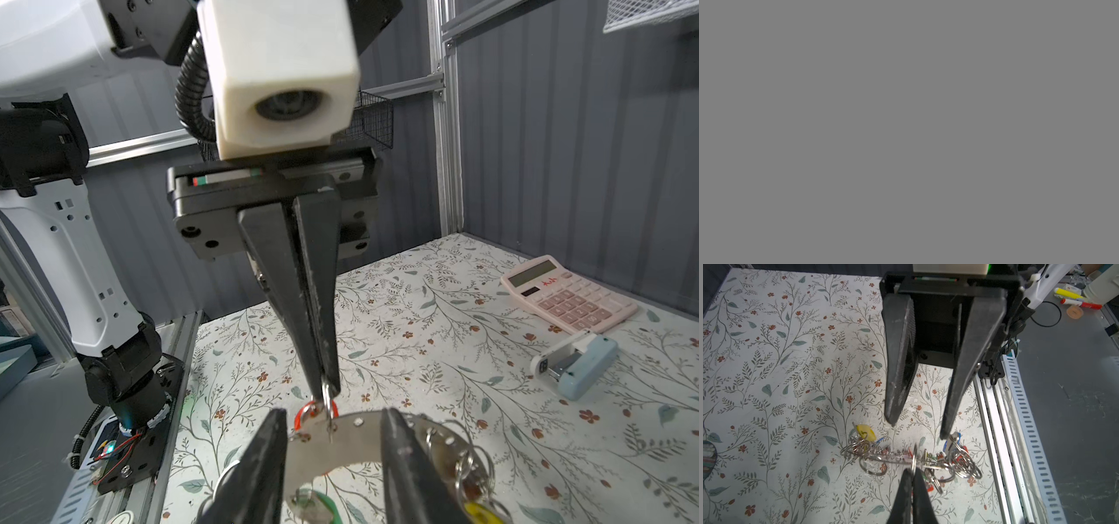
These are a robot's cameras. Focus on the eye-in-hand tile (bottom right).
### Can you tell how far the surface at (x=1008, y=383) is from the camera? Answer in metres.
0.40 metres, roughly.

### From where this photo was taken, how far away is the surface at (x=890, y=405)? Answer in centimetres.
Somewhere near 9 centimetres.

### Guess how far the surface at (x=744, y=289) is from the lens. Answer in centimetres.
The surface at (x=744, y=289) sits about 42 centimetres away.

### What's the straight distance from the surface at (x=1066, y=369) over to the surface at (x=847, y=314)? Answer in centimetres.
~66 centimetres

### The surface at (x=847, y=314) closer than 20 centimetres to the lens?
Nope

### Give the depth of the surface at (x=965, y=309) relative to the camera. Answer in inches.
4 inches.

